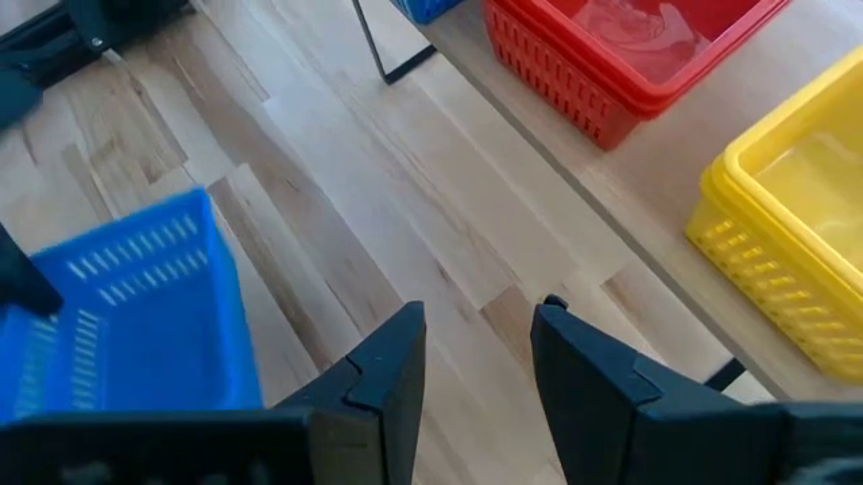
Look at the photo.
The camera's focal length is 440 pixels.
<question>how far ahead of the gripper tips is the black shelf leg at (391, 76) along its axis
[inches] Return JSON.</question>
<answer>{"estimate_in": 14.3}</answer>
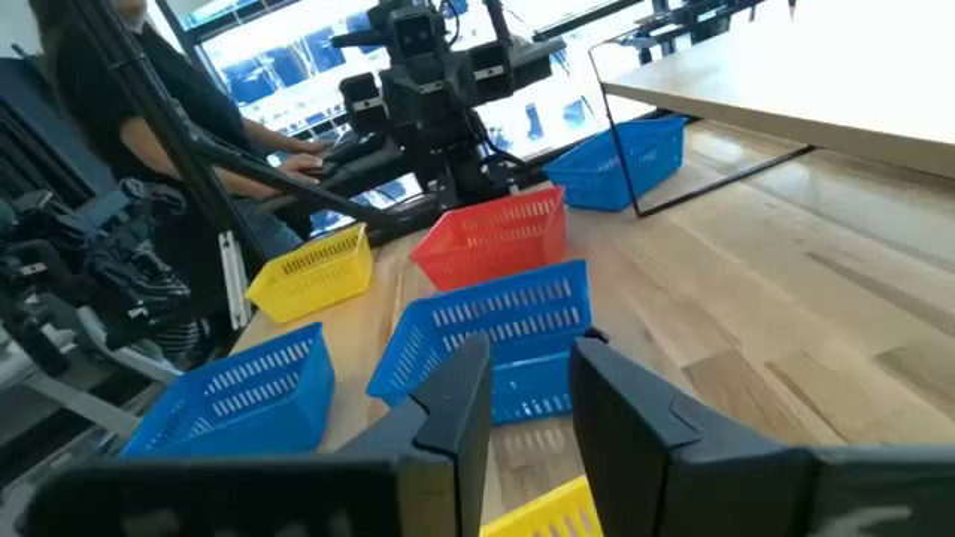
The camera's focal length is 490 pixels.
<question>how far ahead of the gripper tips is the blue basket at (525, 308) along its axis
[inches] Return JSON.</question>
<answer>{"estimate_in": 10.2}</answer>
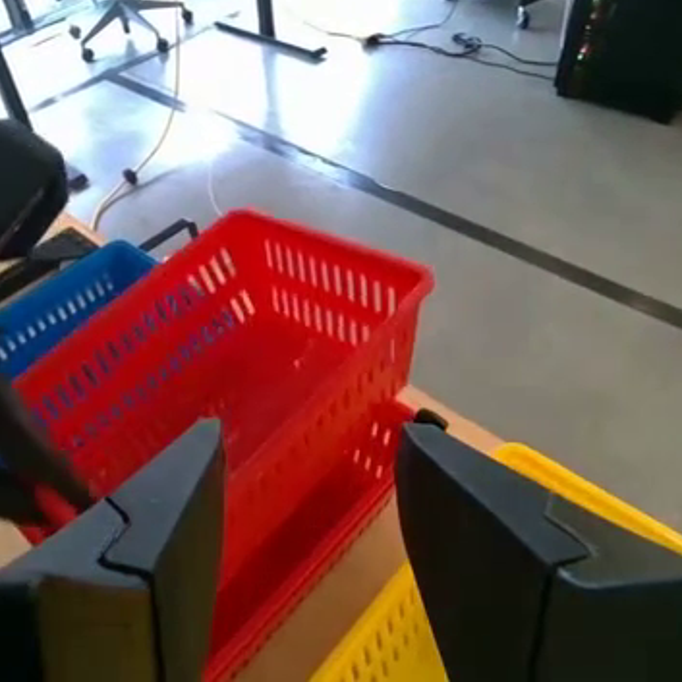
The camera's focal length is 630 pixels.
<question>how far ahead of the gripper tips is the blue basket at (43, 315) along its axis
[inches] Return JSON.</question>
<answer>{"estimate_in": 11.5}</answer>
